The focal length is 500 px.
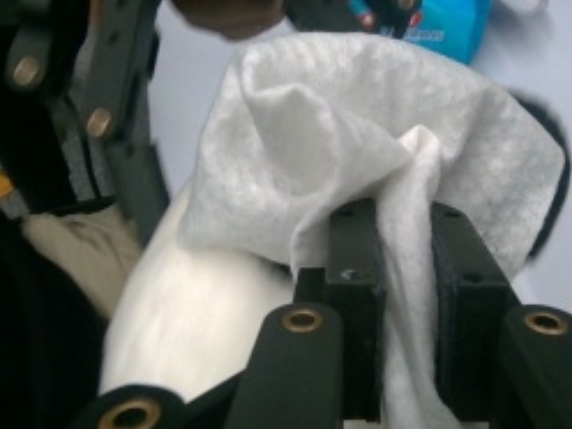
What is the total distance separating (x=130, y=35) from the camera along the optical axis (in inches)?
5.59

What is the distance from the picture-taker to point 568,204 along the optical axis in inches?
12.80

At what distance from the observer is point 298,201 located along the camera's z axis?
102 millimetres

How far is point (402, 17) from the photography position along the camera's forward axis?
0.498ft

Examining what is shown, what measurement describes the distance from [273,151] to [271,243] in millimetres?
20

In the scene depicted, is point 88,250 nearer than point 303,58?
No

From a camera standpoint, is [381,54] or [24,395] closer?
[381,54]

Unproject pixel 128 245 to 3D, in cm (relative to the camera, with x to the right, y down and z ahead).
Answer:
(-13.4, 2.6, 45.0)

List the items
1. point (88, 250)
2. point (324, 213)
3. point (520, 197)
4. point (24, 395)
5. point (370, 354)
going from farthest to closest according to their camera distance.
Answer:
point (88, 250), point (24, 395), point (520, 197), point (324, 213), point (370, 354)

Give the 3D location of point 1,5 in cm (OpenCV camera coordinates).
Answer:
(-23.2, -17.2, 43.4)

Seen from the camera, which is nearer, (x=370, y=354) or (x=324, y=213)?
(x=370, y=354)

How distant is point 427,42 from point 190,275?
0.305m

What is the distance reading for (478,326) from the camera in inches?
2.91

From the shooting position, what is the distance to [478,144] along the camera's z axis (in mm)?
121

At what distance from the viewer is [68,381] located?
1.208ft

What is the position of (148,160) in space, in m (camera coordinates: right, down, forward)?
(-0.039, -0.016, 0.151)

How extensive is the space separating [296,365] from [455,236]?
0.042 meters

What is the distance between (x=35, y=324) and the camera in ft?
1.231

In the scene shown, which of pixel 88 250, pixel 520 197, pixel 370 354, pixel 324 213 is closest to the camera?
pixel 370 354

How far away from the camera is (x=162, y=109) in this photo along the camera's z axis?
0.409m

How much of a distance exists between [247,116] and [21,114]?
52.1 cm

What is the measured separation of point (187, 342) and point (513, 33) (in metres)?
0.425
